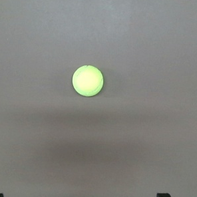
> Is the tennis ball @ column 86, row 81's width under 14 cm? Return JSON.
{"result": true}
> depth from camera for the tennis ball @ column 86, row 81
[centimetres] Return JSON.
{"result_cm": 53.4}
